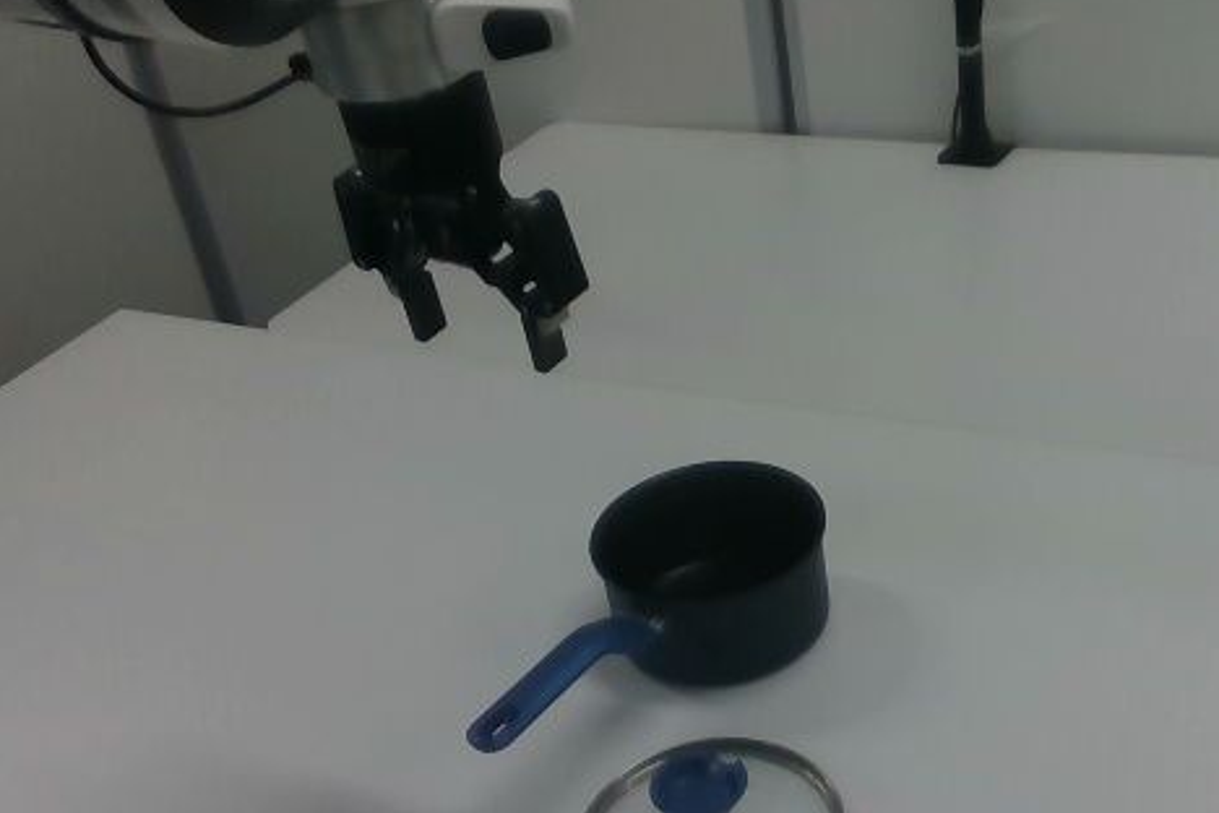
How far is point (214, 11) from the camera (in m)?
0.65
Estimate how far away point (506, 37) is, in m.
0.77
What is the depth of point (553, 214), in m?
0.81
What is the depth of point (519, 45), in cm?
77.1
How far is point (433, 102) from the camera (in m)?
0.78
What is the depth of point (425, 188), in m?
0.80
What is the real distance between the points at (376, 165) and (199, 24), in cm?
14.7
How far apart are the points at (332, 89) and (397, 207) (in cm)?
9.2
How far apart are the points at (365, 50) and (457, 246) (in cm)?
11.8
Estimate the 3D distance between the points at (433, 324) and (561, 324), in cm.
10.2
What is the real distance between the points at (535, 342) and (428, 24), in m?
0.18
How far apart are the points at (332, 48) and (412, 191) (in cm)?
8.1
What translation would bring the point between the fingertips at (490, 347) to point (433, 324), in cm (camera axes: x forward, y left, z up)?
2.0, 3.6, 1.5
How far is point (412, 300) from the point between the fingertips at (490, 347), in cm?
5.2
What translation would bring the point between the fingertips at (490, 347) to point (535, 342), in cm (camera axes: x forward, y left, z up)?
-4.4, -3.1, -0.1
